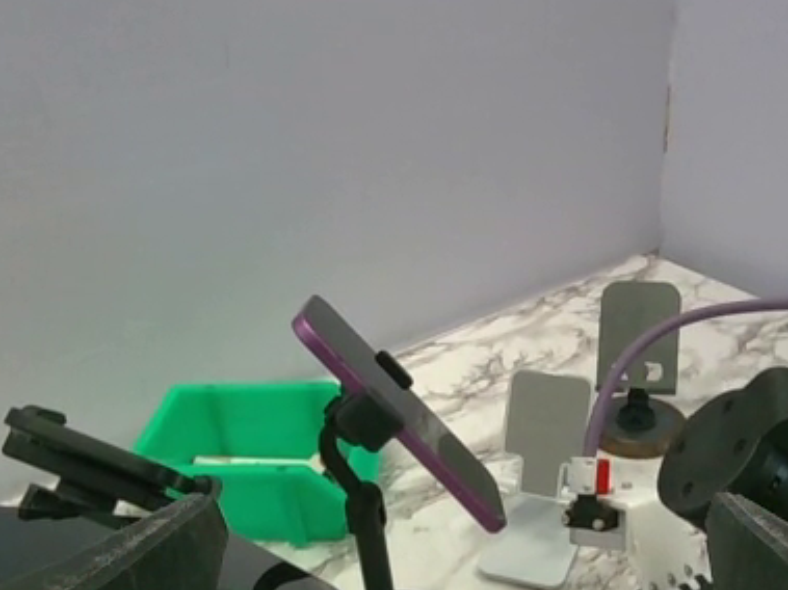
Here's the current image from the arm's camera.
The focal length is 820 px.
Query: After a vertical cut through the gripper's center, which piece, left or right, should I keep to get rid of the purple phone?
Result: right
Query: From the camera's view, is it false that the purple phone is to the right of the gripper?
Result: yes
